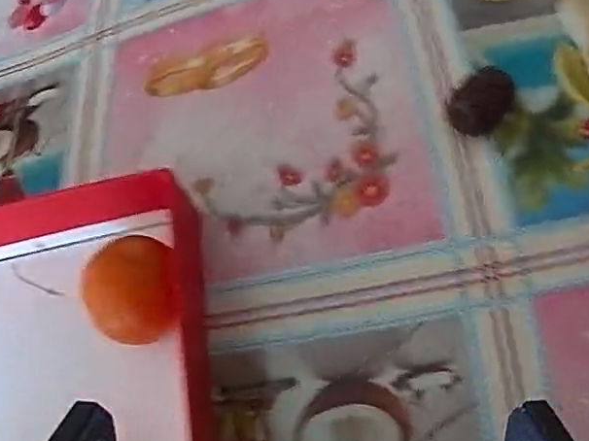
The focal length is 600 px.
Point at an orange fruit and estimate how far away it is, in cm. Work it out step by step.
Location: (127, 283)
Opposite edges: (121, 238), (136, 344)
Apparent size = √((136 − 121)² + (344 − 238)²) = 107 px
Real size ≈ 3.2 cm
Depth = focal length × real size / apparent size = 600 × 3.2 / 107 = 17.9 cm
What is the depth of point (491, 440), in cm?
15.5
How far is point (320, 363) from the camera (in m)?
0.177
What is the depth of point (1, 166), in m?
0.244
